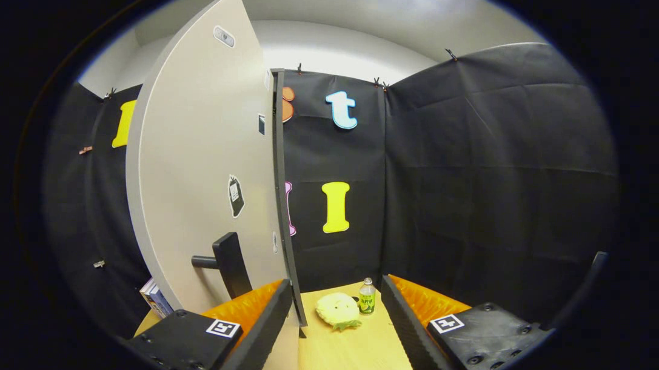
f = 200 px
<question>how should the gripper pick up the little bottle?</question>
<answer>close the fingers gently around its sides and keep it upright as you lift.</answer>
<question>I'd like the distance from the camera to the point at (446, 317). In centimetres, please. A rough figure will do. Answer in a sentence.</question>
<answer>The camera's distance to the point at (446, 317) comes out to 6 cm.</answer>
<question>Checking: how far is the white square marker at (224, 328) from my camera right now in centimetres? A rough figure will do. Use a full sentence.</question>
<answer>The camera sees the white square marker at (224, 328) at a depth of 6 cm.</answer>
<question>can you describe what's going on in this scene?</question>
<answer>a gripper with orange and black fingers is pointing at a light yellow surface holding a small bottle and a pale, yellowish rounded item. a big pale door with a black handle stands open on the left. black fabric hangs around the back and sides, with colorful letter shapes stuck on it.</answer>
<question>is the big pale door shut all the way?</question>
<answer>no, it's swung open</answer>
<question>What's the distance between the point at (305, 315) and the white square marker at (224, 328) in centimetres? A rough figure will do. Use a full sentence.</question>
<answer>The distance of the point at (305, 315) from the white square marker at (224, 328) is about 82 cm.</answer>
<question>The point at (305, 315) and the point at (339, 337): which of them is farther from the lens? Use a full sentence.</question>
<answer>Ranking the point at (305, 315) and the point at (339, 337) by depth, the farther comes out as the point at (305, 315).</answer>
